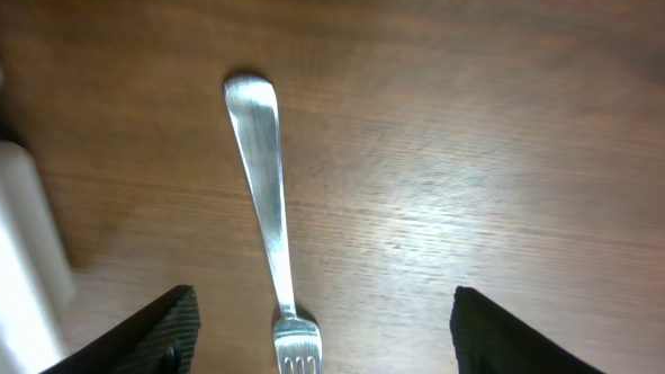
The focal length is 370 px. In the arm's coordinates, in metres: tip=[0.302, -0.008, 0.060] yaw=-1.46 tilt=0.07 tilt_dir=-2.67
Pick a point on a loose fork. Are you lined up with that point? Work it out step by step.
Loose fork: at (264, 212)
Spot straight below the gripper: (317, 176)
Offset right in the image ≈ -0.023 m
Offset up in the image ≈ -0.019 m
Image right, in the arm's axes = (cos(yaw), sin(yaw)) = (cos(-1.46), sin(-1.46)) = (0.111, -0.994)
Image up, in the arm's axes = (-sin(yaw), cos(yaw)) = (0.994, 0.111)
Move = offset right * image right + offset up * image up = -0.023 * (0.111, -0.994) + (-0.019) * (0.994, 0.111) = (-0.021, 0.021) m
Target = tip + move = (0.302, -0.008) + (-0.021, 0.021) = (0.281, 0.013) m
Distance to move = sqrt((-0.021)^2 + 0.021^2) = 0.030 m
Lined up (within 0.02 m)? 0.030 >= 0.02, so no
